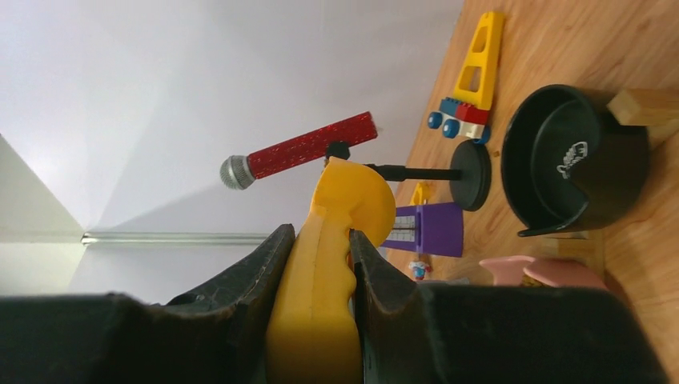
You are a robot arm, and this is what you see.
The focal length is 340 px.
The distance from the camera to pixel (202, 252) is 107.8 centimeters.
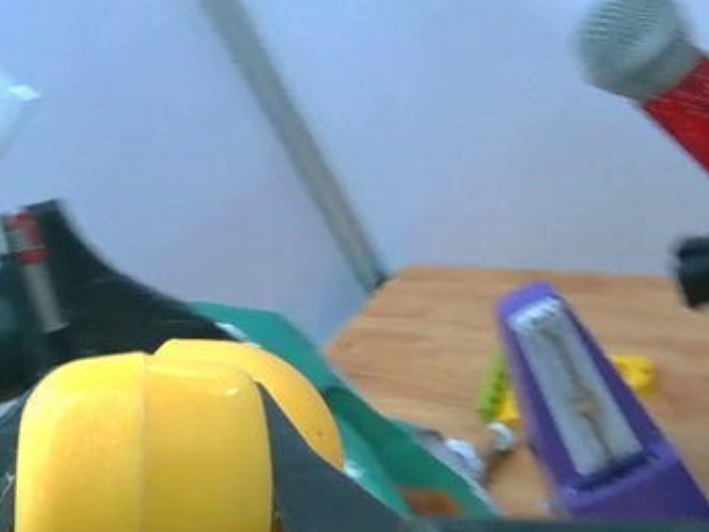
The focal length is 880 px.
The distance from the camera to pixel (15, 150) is 86.1 centimeters.
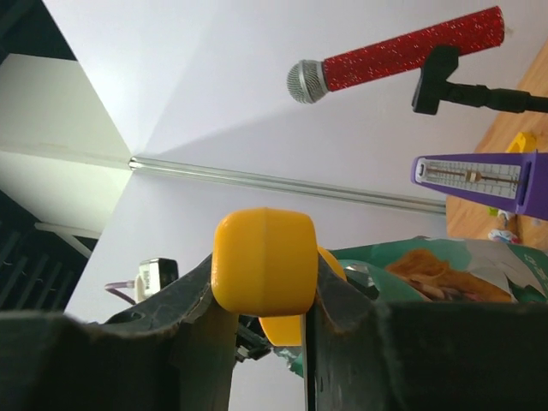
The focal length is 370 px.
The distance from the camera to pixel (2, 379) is 3.1 centimeters.
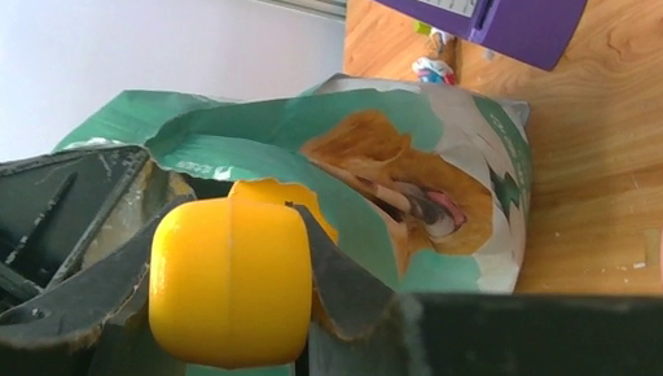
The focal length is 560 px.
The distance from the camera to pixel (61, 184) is 24.2 centimeters.
